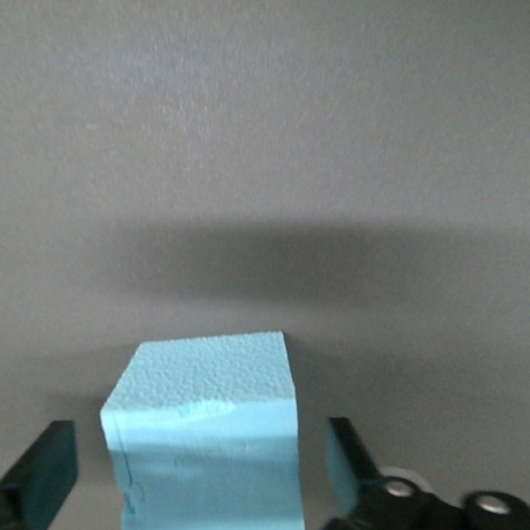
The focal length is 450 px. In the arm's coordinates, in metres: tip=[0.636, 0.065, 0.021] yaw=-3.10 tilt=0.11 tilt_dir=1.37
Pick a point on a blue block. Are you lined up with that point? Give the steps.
Blue block: at (198, 416)
Spot straight below the gripper: (203, 449)
Gap right in the picture ≈ 0.003 m
Gap up in the picture ≈ 0.030 m
Picture right, in the arm's axes = (cos(yaw), sin(yaw)) = (cos(-3.10), sin(-3.10)) = (-0.999, -0.042)
Picture up, in the arm's axes = (-sin(yaw), cos(yaw)) = (0.042, -0.999)
Move = gap right × picture right + gap up × picture up = 0.003 × (-0.999, -0.042) + 0.030 × (0.042, -0.999) = (-0.002, -0.030) m
New position = tip + move = (0.636, 0.065) + (-0.002, -0.030) = (0.634, 0.035) m
Length of the move = √((-0.002)² + (-0.030)²) = 0.030 m
Lined up (within 0.02 m)? 0.030 ≥ 0.02, so no
